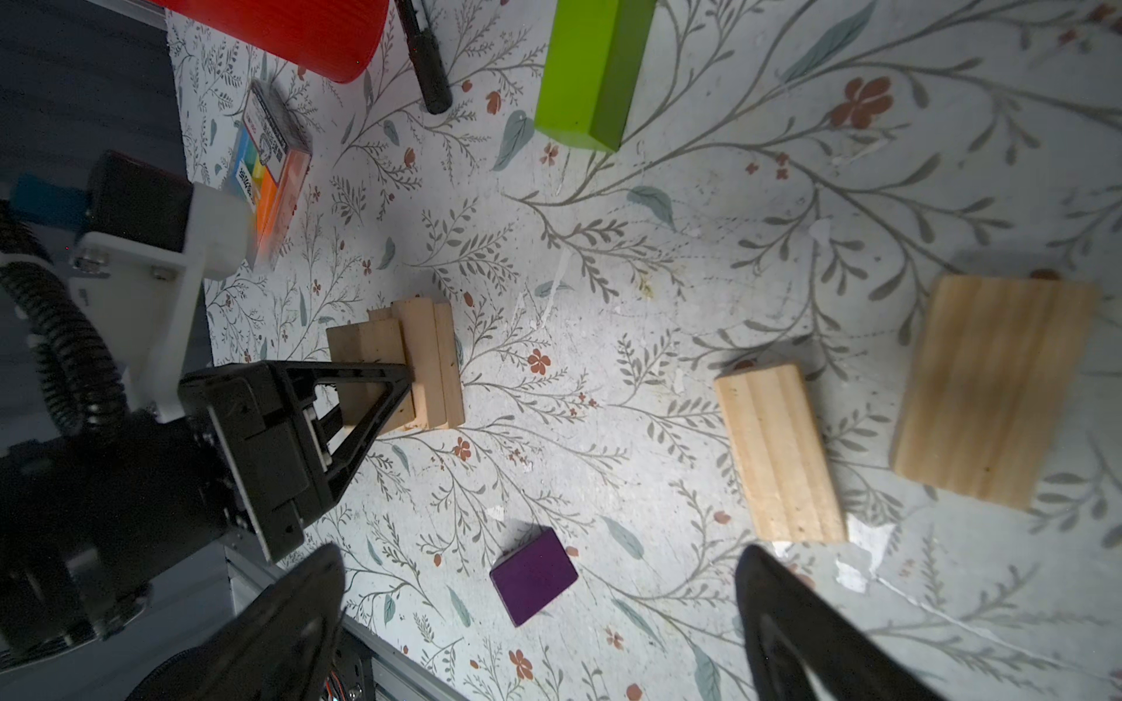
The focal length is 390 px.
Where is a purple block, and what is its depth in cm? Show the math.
Pixel: (533, 583)
Endpoints: (501, 599), (566, 553)
Apparent size = sqrt((566 - 501)**2 + (599 - 553)**2) = 80 px
True size ~ 4.2 cm
Distance = focal length * true size / apparent size = 390 * 4.2 / 80 = 20.5 cm
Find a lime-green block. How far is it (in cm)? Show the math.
Pixel: (592, 66)
Endpoints: (546, 60), (637, 78)
Apparent size = sqrt((637 - 546)**2 + (78 - 60)**2) = 93 px
True size ~ 4.0 cm
Distance = focal length * true size / apparent size = 390 * 4.0 / 93 = 16.8 cm
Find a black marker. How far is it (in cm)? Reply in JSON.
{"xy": [425, 60], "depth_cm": 23.0}
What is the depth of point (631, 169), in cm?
17.9
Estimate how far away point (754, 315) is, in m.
0.156
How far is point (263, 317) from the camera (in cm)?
43.1
